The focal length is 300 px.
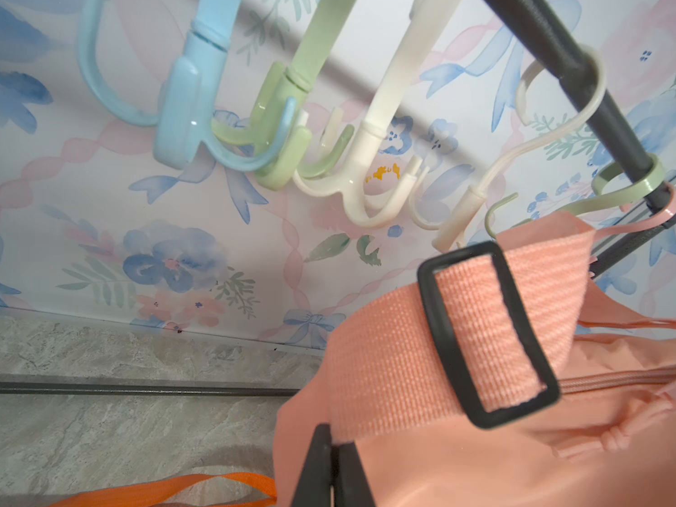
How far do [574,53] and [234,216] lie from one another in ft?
1.332

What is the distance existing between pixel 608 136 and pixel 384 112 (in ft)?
0.559

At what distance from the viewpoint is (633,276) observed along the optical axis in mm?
655

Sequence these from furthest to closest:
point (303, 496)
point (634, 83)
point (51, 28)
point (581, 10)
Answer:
point (634, 83)
point (581, 10)
point (51, 28)
point (303, 496)

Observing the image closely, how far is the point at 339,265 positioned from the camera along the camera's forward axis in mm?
576

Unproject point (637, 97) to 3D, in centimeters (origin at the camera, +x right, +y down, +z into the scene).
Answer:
(46.2, -22.5, 48.6)

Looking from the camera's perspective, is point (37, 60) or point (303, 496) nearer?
point (303, 496)

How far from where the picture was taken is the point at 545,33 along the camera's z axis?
151 mm

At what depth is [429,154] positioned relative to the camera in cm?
46.9

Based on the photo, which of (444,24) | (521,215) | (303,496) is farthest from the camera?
(521,215)

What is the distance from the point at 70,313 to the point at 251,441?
354mm

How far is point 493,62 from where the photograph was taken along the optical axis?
0.404 metres

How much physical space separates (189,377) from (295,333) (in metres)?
0.229

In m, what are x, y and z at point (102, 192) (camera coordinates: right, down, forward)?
(-0.299, -0.071, 0.383)

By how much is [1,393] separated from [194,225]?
0.297m

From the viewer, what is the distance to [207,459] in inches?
17.33

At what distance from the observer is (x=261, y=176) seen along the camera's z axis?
0.484 feet

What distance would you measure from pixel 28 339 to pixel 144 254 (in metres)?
0.190

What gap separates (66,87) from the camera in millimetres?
309

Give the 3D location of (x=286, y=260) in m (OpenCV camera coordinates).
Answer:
(-0.092, 0.013, 0.534)

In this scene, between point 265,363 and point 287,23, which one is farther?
point 265,363

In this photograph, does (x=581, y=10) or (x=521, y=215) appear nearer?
(x=581, y=10)

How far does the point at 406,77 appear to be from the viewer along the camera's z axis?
14.0 centimetres
